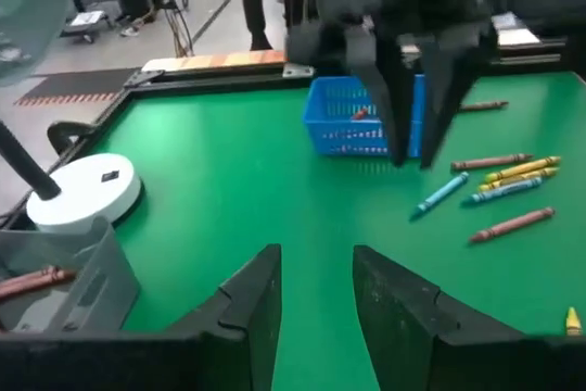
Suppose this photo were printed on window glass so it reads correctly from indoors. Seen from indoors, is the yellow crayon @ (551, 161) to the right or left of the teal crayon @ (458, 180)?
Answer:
right
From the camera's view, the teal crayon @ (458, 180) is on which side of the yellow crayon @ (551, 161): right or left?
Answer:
left
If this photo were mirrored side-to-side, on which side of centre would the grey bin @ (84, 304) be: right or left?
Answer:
right
